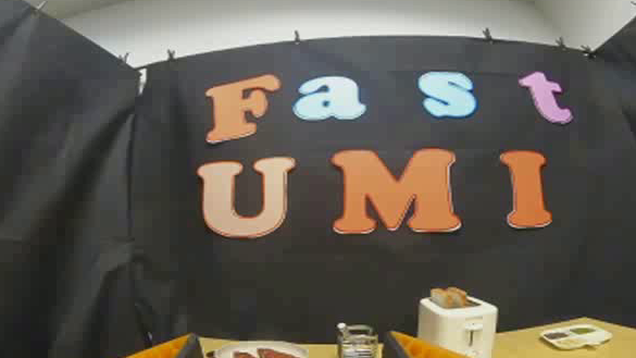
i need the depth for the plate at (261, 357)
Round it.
Approximately 71 centimeters.
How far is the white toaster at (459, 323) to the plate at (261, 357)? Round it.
45 centimeters or so.
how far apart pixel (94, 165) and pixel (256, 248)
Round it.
~65 centimeters
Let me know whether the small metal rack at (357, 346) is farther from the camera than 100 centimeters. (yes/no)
no
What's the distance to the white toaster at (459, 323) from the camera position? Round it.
It's about 58 centimeters away.
